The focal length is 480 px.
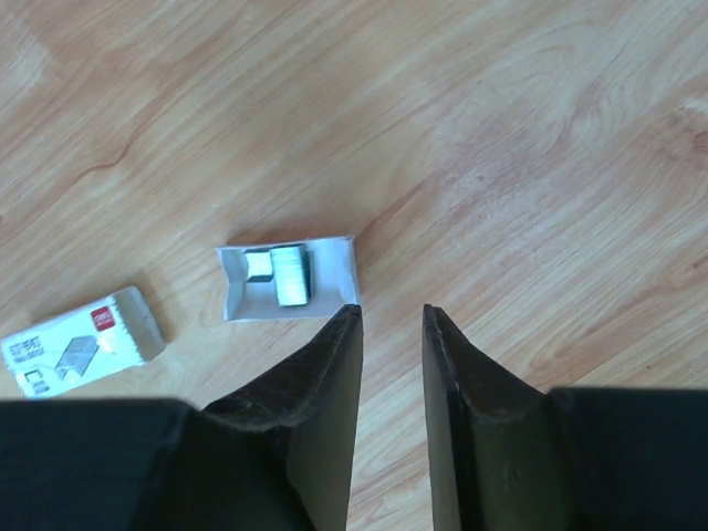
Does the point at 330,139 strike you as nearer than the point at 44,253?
Yes

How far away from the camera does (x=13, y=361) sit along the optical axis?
7.90 inches

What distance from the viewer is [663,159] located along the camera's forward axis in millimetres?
176

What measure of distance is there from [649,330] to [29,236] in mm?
265

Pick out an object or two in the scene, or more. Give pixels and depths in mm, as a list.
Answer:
- staples (291, 274): 189 mm
- open white tray (339, 272): 189 mm
- white printed box (83, 341): 195 mm

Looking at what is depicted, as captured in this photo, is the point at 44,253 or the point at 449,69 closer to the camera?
the point at 449,69

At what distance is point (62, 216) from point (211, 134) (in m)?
0.073

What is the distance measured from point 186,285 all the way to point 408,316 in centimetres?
9.5

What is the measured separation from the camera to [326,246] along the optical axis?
18.8 cm

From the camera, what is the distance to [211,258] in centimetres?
20.3

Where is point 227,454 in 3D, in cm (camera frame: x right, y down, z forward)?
(-1.2, 1.8, 4.7)

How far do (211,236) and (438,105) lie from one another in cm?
10.6

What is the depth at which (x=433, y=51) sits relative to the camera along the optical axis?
0.176m

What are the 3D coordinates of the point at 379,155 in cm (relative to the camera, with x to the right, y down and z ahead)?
(1.1, -4.3, 18.7)

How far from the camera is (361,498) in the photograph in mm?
223

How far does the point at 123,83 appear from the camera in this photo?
7.49 inches

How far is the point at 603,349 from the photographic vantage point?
196 mm

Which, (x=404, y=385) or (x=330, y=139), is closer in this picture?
(x=330, y=139)
